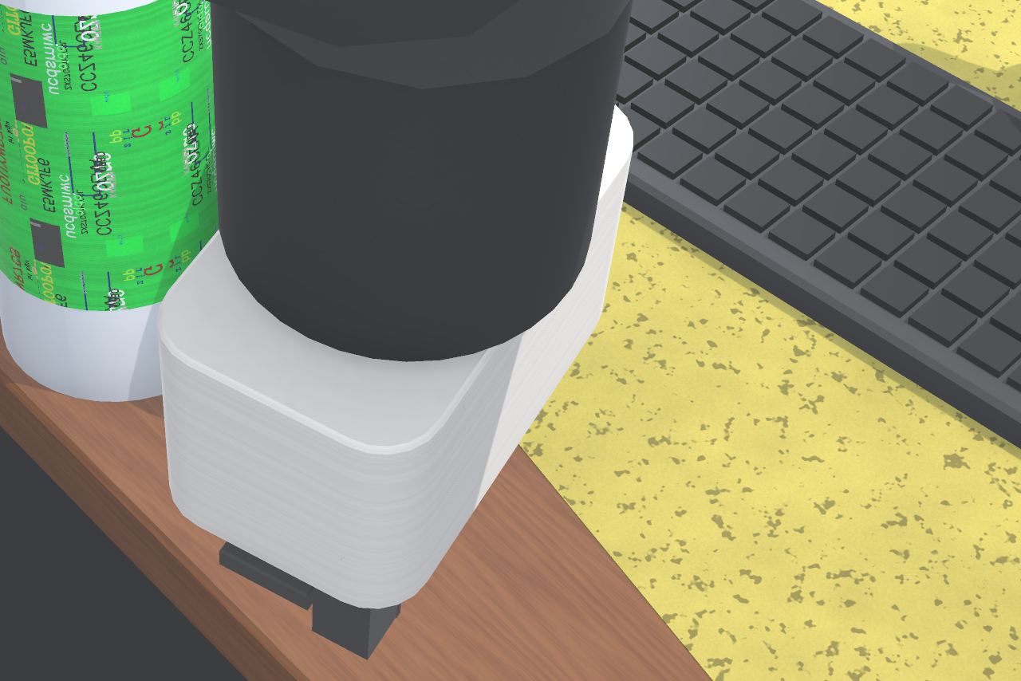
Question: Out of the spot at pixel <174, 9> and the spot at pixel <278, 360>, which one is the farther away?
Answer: spot at pixel <174, 9>

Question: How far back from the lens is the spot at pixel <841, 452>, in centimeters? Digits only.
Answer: 70.5

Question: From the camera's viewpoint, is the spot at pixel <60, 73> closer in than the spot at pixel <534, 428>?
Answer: yes

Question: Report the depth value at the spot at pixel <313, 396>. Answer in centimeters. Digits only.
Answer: 40.5

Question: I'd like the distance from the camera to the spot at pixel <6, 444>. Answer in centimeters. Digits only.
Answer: 102.4

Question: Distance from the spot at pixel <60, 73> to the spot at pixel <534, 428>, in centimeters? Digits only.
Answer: 18.9

